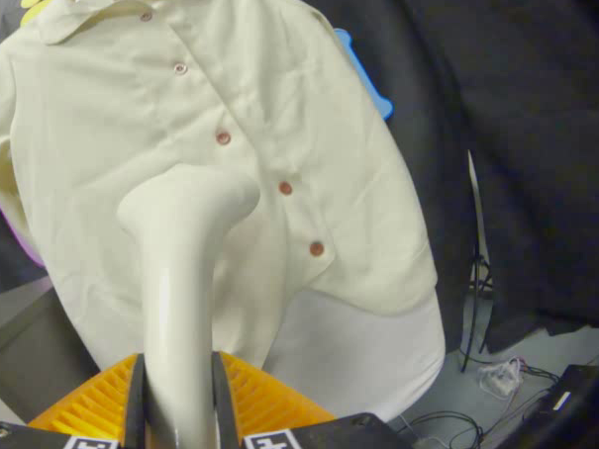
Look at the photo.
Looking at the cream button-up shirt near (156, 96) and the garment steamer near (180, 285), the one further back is the cream button-up shirt.
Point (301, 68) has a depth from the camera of 13 in.
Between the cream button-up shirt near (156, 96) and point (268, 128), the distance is 5 in.
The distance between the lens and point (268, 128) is 13 in.
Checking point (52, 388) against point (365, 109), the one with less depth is point (52, 388).
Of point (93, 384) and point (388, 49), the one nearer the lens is point (93, 384).
